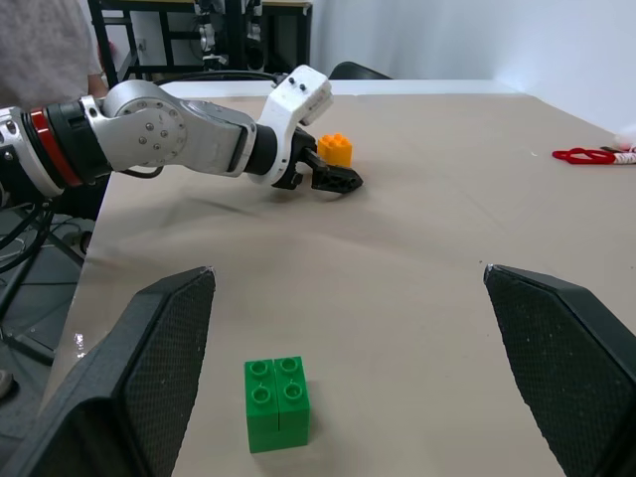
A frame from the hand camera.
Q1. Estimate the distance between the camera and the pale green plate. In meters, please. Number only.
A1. no pale green plate in this image

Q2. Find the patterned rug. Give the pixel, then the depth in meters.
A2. not in the image

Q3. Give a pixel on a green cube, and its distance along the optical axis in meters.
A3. [276, 401], 0.188 meters

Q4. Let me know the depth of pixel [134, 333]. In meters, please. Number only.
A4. 0.065

